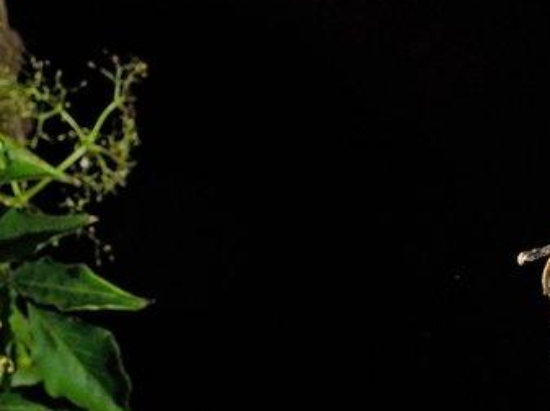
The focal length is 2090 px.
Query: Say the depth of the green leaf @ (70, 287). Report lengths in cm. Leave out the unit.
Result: 79.2
